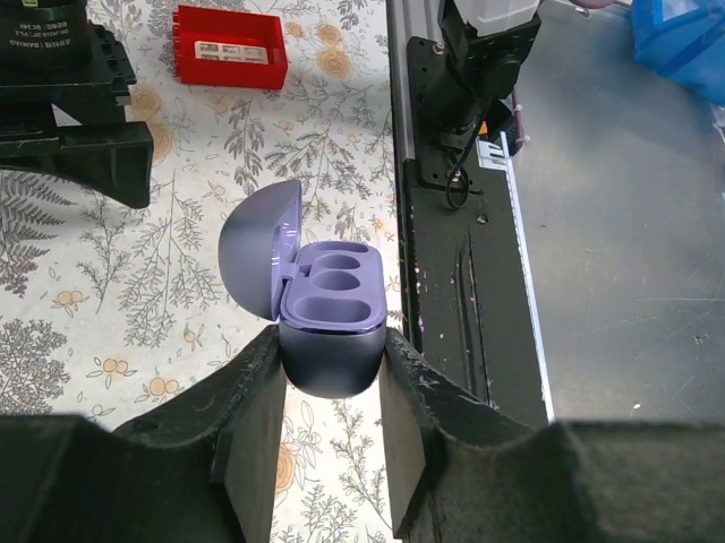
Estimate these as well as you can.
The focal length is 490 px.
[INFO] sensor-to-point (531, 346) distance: 0.466 m
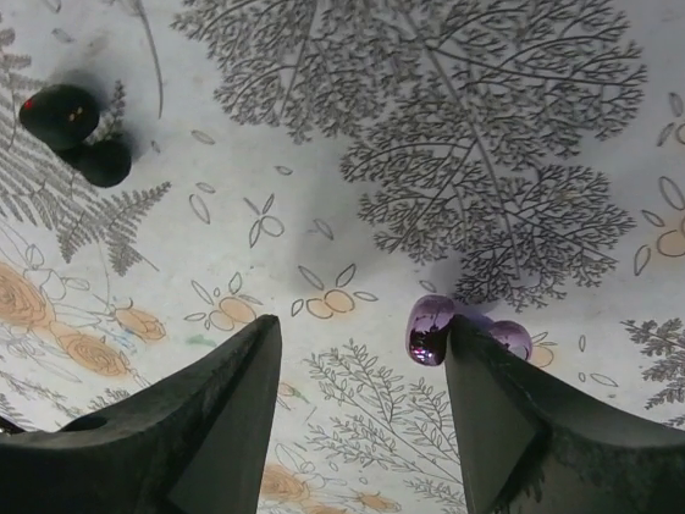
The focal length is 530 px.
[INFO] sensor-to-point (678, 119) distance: 0.100 m
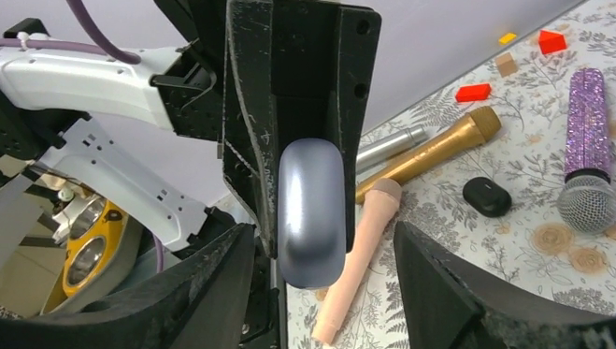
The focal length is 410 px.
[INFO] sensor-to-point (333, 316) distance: 0.473 m
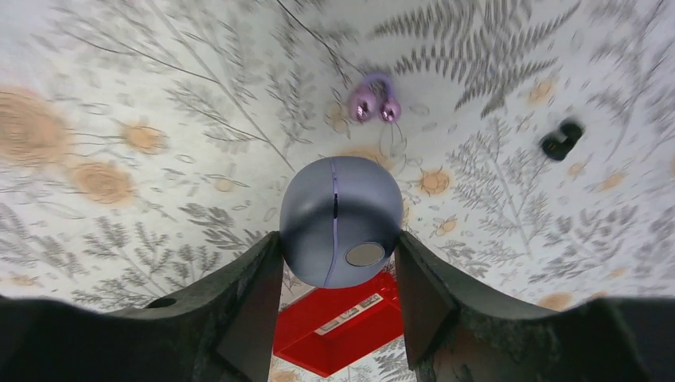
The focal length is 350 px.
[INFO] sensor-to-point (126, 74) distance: 0.157 m
